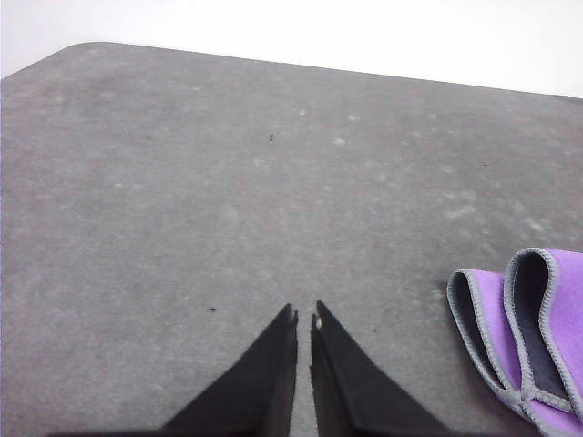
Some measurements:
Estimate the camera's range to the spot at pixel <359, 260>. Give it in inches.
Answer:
12.2 inches
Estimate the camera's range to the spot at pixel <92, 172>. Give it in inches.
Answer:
14.5 inches
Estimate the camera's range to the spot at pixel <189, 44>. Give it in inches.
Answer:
27.6 inches
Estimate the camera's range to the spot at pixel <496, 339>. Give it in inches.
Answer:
9.4 inches
